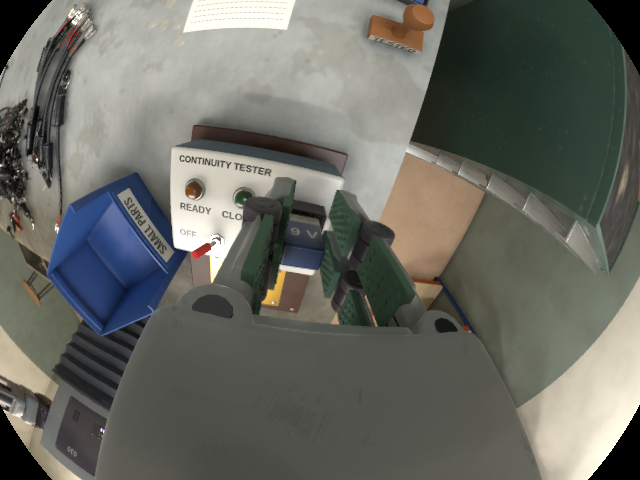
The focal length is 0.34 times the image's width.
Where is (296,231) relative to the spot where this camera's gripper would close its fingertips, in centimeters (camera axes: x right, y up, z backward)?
(-0.9, 0.1, -1.6)

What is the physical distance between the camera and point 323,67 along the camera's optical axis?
181mm

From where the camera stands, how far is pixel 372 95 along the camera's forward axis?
0.20 meters

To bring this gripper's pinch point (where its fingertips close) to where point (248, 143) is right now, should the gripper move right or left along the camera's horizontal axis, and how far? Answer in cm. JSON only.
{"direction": "left", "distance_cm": 7.0}

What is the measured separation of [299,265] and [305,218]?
4.3cm

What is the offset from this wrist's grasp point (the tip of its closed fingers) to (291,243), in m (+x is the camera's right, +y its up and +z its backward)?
(-0.010, -0.007, -0.002)

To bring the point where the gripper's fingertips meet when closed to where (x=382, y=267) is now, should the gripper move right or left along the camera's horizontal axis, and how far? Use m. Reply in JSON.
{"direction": "right", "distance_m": 0.030}

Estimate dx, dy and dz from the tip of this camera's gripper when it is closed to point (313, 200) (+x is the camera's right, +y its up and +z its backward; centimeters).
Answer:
(0.1, 3.0, -5.7)

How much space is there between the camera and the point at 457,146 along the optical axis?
333 mm

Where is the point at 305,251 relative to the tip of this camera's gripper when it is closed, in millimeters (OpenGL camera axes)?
(-2, -12, -4)

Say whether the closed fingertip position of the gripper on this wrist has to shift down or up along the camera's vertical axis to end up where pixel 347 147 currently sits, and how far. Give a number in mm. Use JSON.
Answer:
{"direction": "up", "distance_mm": 101}

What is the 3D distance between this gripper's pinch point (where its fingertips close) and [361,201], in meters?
0.16

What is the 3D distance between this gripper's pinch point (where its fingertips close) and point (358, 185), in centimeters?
15.1

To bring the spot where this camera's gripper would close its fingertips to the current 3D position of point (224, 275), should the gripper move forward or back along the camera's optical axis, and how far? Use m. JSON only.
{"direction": "back", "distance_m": 0.077}

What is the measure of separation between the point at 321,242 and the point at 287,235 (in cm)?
2.2

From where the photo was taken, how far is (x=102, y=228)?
0.791 feet

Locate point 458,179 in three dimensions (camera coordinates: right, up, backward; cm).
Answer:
(81.5, 35.6, -106.2)

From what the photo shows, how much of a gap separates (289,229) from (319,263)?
30mm

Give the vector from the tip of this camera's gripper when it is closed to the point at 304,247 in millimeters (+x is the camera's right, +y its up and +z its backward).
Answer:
(-2, -9, -3)

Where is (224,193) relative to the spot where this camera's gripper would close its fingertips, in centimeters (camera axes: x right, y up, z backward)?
(-7.7, 3.6, -4.6)
